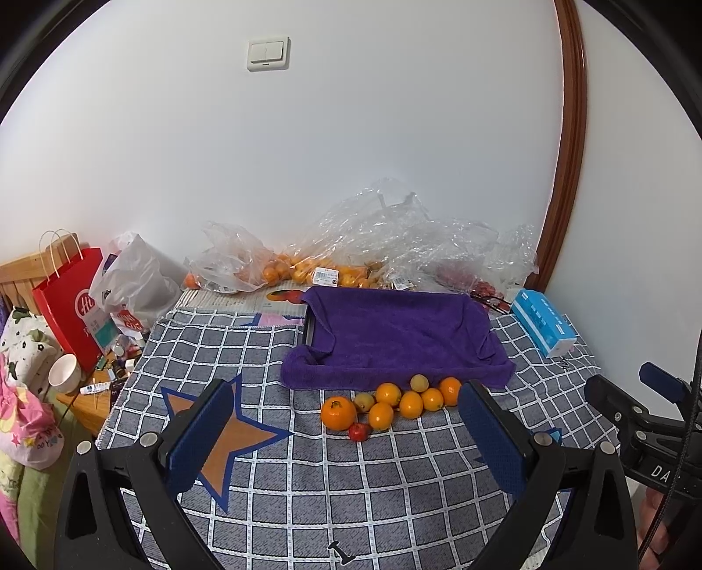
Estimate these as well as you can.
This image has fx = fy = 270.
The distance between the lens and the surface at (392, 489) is 23.9 centimeters.
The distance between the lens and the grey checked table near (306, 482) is 24.1 centimeters.
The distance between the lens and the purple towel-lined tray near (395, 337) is 45.0 centimeters.
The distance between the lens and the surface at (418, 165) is 53.7 centimeters.
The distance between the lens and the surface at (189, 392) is 31.7 centimeters.
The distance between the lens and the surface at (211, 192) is 53.2 centimeters.
